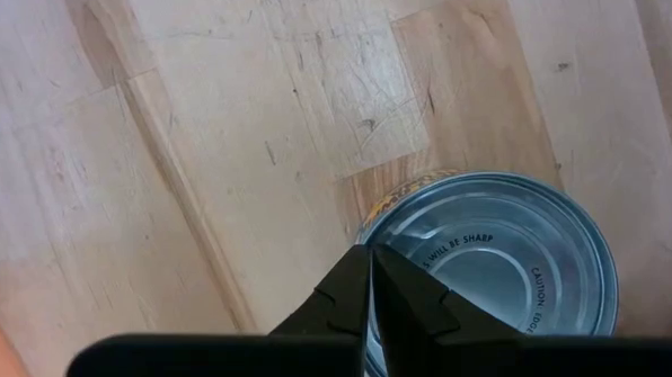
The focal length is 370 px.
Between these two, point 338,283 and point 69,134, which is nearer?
point 338,283

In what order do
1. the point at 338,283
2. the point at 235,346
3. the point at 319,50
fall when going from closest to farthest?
the point at 235,346, the point at 338,283, the point at 319,50

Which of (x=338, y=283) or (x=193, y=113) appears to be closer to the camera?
(x=338, y=283)

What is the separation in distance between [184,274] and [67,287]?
4.9 centimetres

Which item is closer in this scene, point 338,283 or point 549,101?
point 338,283

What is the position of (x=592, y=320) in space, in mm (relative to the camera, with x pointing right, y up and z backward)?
(86, -44, -121)

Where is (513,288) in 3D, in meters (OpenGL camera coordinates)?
(0.060, -0.034, -0.122)

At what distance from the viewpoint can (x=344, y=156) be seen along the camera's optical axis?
140 mm

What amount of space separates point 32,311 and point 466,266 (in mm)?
173

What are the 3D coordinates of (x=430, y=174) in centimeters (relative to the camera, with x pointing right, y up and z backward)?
(3.6, 0.5, -14.0)

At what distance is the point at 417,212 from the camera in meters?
0.117

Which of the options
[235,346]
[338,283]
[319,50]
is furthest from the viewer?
[319,50]

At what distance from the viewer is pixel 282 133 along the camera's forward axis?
0.140 m

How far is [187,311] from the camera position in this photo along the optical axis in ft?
0.487

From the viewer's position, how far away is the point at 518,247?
0.392 feet

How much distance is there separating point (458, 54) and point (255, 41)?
2.97 inches

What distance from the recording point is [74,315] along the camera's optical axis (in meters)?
0.149

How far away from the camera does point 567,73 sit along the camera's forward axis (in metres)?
0.136

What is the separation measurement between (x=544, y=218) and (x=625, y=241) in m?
0.056

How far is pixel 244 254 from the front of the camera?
0.477ft

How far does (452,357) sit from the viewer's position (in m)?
0.052

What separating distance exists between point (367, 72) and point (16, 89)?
0.133 meters
